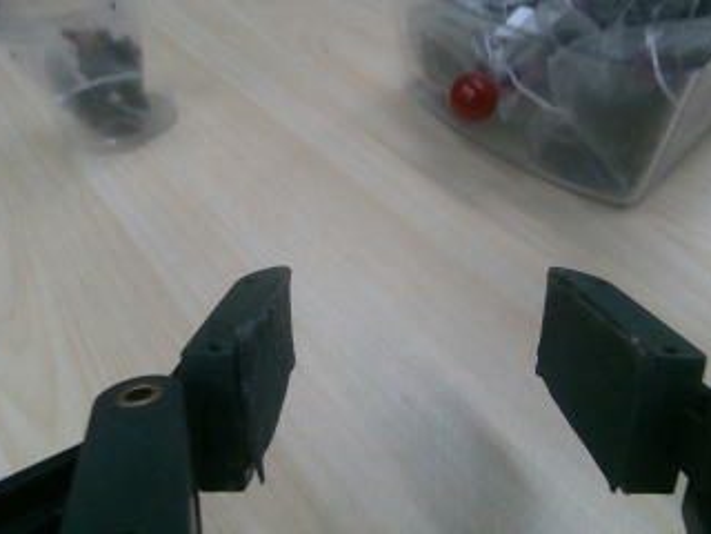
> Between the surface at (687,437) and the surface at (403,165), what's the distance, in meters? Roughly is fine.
0.15 m
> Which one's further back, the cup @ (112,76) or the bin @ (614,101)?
the cup
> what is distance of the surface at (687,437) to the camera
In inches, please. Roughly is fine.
3 in
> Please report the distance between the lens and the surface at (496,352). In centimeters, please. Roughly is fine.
15 cm
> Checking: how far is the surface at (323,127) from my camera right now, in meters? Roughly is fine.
0.22 m
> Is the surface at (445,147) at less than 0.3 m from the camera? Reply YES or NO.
YES
